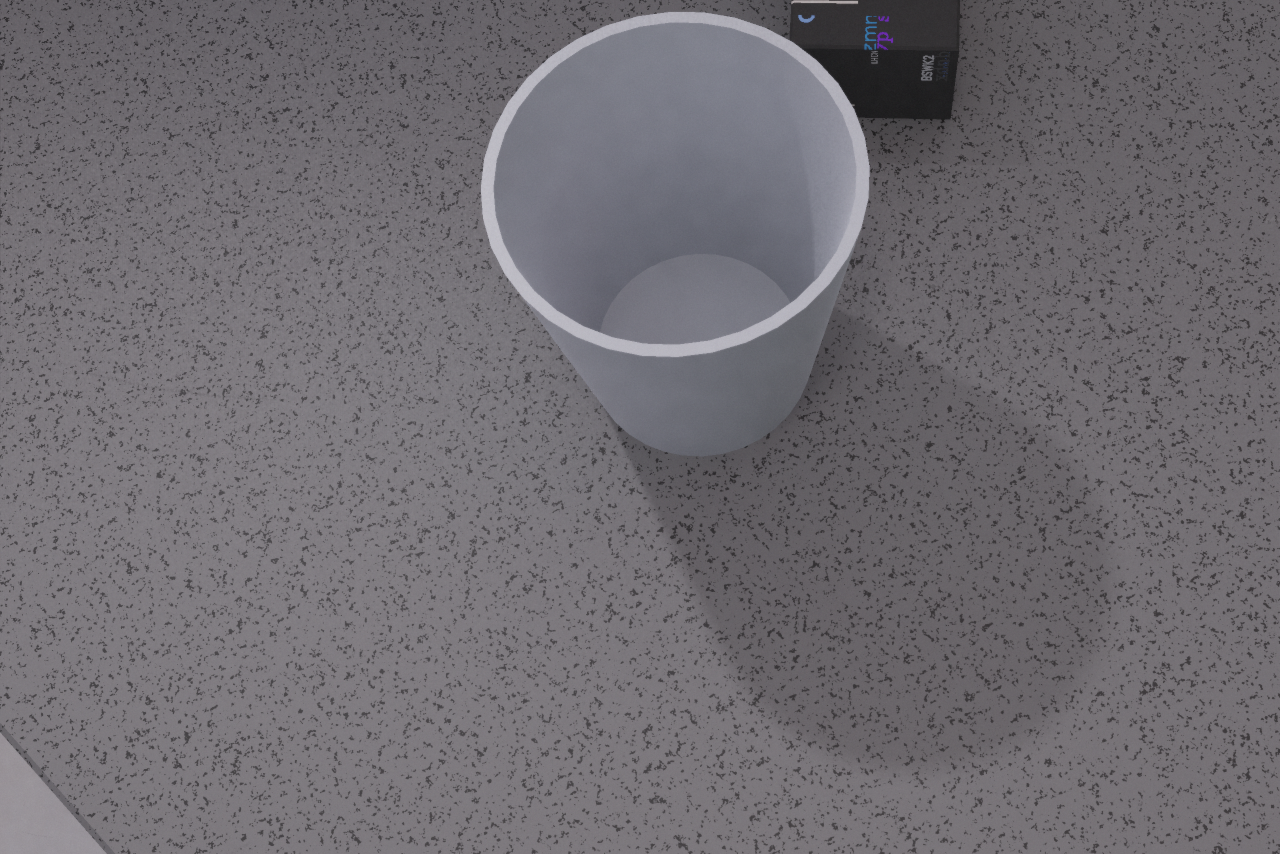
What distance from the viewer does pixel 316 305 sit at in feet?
1.786

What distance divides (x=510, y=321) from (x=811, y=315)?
13.1cm

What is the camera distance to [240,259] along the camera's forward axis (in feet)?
1.811

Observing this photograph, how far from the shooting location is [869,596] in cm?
49.8

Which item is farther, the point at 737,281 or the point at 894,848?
the point at 737,281

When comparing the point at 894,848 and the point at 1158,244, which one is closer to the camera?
the point at 894,848

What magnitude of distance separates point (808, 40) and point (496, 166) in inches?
4.77

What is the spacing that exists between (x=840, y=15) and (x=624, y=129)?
8.1 cm

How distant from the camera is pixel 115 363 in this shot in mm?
543

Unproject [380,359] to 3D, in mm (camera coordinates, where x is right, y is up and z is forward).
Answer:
(-75, 19, 536)

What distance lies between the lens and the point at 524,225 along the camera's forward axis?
0.460 meters

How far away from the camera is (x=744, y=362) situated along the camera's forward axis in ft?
1.417

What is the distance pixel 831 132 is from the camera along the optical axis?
0.446 metres

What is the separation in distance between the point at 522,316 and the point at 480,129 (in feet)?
0.211

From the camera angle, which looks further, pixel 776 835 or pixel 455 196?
pixel 455 196

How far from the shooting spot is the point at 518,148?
45.0cm

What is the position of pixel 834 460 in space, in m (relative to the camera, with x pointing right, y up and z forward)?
(0.054, -0.009, 0.512)
